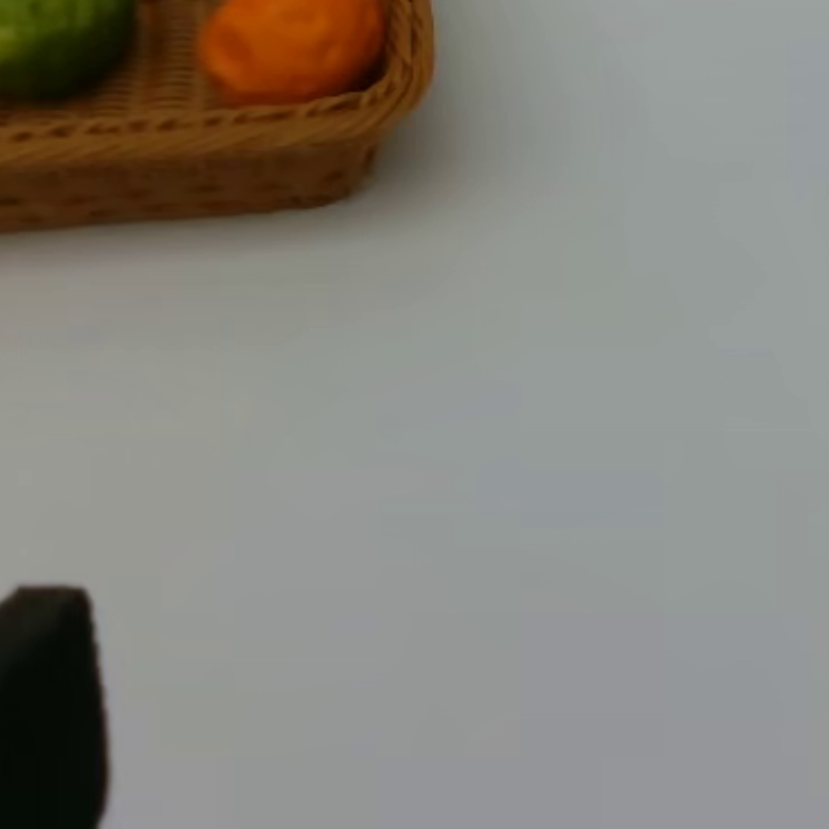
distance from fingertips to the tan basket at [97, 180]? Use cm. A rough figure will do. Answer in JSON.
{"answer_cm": 44}
